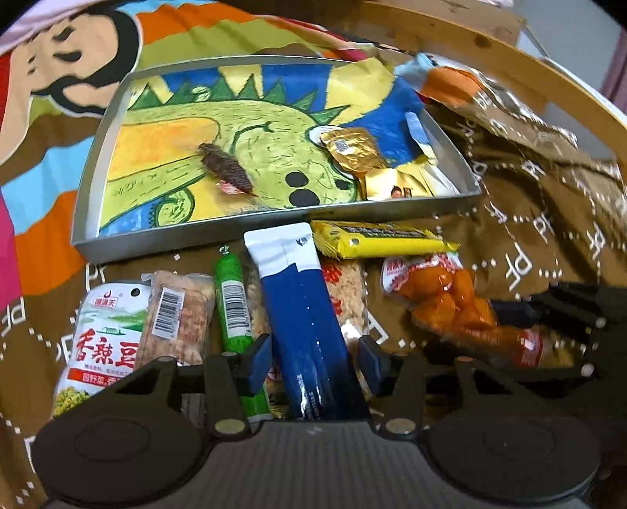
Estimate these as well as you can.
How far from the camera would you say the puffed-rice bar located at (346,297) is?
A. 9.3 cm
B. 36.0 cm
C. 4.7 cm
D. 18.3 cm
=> D.
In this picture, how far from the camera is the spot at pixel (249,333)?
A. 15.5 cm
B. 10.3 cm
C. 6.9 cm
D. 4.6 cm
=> A.
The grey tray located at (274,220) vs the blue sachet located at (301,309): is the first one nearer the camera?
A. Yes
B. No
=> B.
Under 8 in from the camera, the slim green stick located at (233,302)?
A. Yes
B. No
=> A.
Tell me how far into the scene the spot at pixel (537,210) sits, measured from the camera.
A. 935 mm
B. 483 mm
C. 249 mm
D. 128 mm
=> C.
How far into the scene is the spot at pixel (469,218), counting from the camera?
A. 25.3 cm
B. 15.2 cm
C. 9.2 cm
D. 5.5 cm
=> A.
